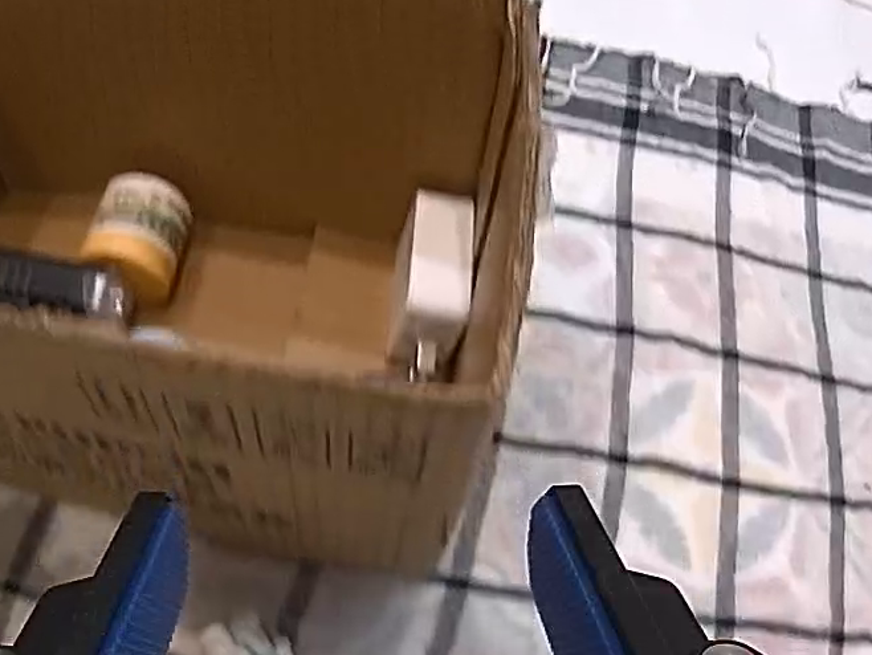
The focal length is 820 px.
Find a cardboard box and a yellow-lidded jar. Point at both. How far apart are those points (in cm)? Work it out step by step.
Cardboard box: pixel (301, 88), depth ≈ 28.9 cm
Yellow-lidded jar: pixel (139, 226), depth ≈ 31.6 cm
Difference across the image ≈ 8.1 cm
Depth difference = 31.6 − 28.9 = 2.7 cm
Total distance = √(difference across the image² + depth difference²) = √(8.1² + 2.7²) = 8.5 cm
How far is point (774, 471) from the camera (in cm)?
30.5
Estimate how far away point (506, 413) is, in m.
0.320
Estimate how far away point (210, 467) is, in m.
0.214
